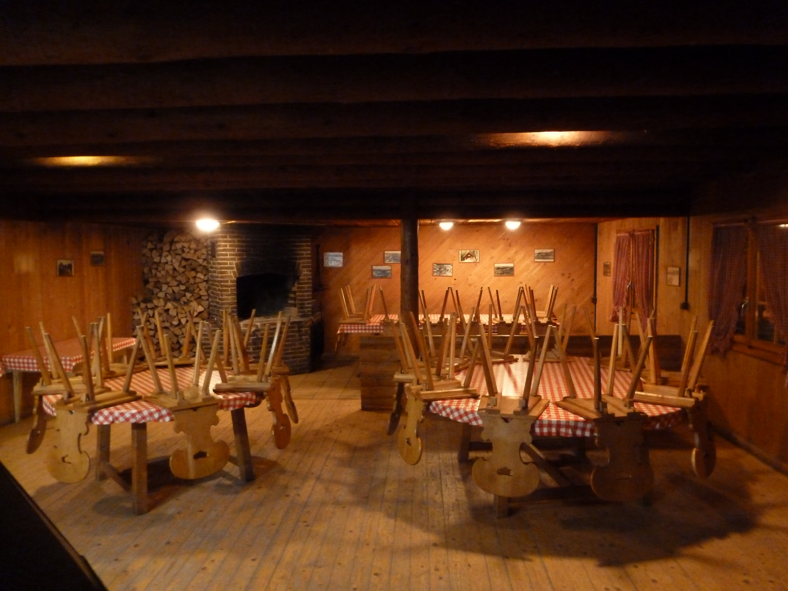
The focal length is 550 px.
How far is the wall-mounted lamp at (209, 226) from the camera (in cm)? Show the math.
Edges: (195, 225), (220, 225)
Real span ≈ 28.5 cm
Span in pixels = 220 − 195 = 25 px
Distance from the camera = focal length × real span ÷ span in pixels = 550 × 28.5 ÷ 25 = 627.0 cm
